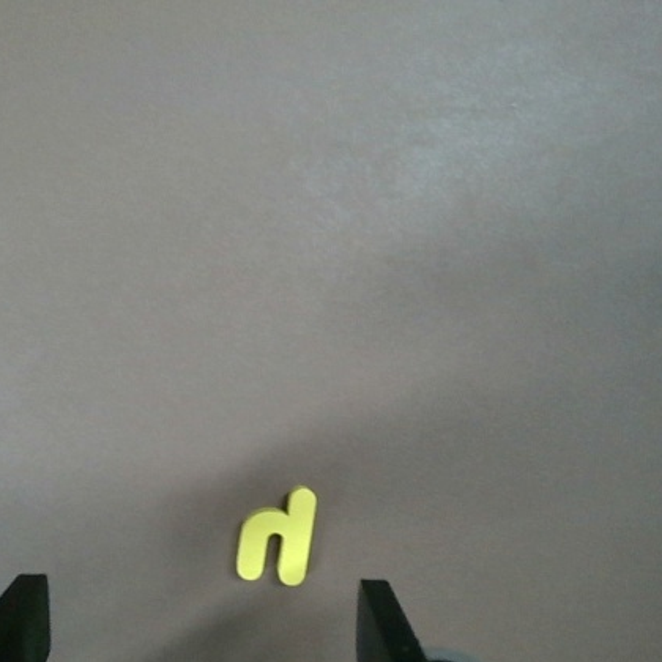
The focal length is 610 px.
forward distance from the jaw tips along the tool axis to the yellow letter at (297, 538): 0.043 m
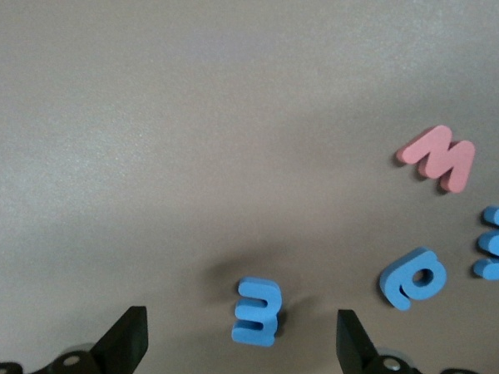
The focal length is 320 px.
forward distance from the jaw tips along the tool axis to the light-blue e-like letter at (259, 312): 0.011 m
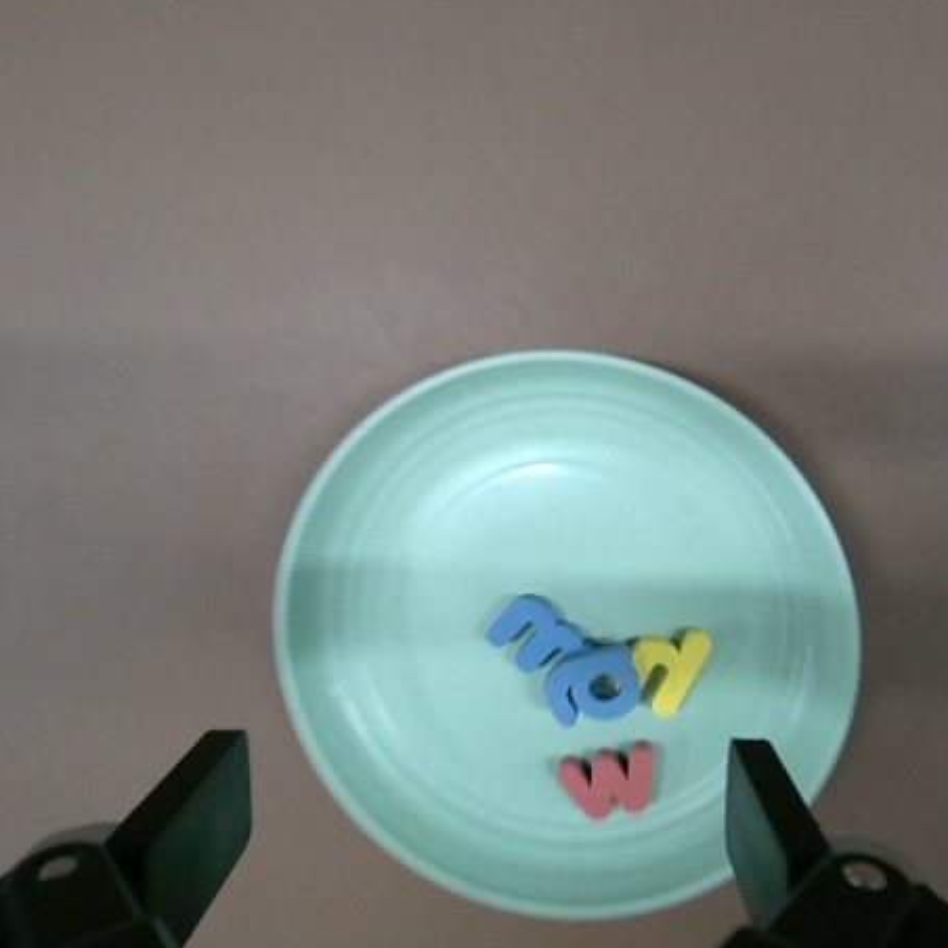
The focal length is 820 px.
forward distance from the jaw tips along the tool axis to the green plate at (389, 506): 0.136 m
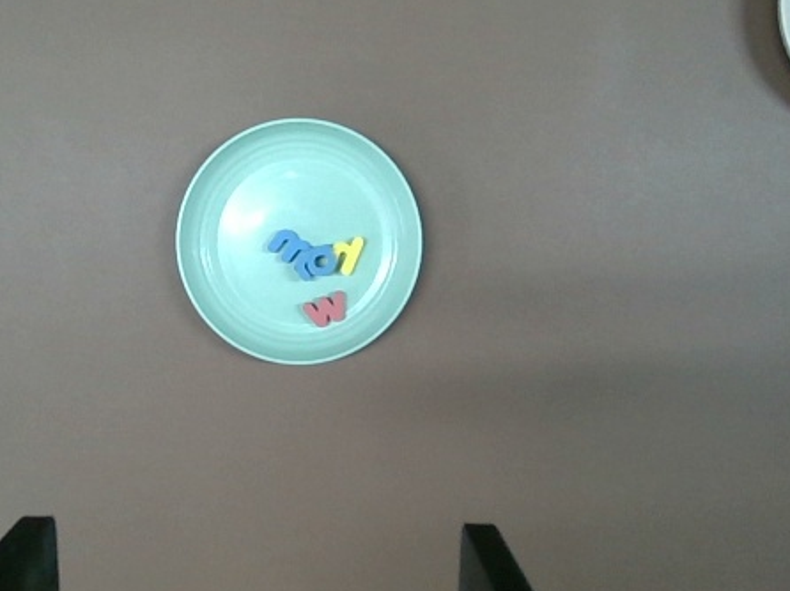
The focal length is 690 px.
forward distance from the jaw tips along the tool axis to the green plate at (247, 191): 0.423 m
